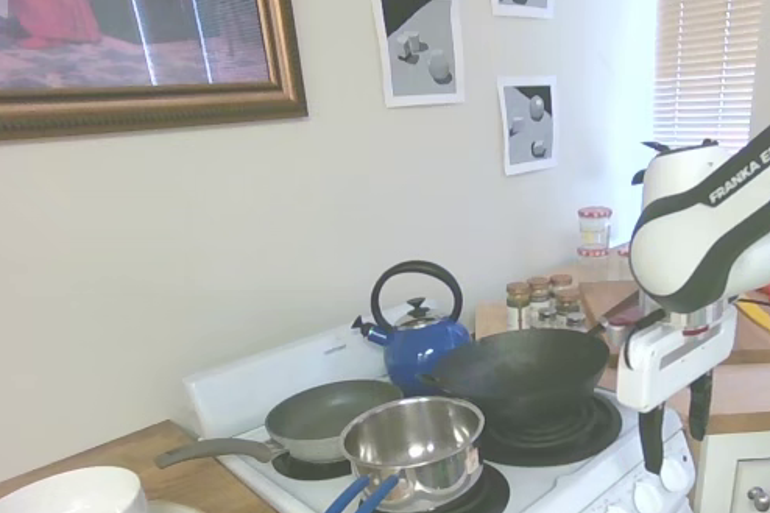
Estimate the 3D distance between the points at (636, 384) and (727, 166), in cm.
23.8
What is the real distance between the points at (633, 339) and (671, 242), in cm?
14.1
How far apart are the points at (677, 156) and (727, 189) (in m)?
0.148
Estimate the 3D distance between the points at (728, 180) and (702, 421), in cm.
36.7
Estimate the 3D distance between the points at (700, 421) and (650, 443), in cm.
9.4
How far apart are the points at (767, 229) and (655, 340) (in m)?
0.189
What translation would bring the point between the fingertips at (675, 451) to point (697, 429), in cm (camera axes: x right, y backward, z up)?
3.2, -1.5, 2.4
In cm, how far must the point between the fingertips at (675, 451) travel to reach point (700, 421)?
4.8
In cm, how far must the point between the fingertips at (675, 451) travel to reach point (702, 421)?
4.9
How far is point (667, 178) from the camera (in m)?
0.587
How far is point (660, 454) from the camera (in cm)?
67.8
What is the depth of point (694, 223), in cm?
47.2
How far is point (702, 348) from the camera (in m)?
0.678
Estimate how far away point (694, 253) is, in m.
0.476
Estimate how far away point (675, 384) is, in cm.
65.3
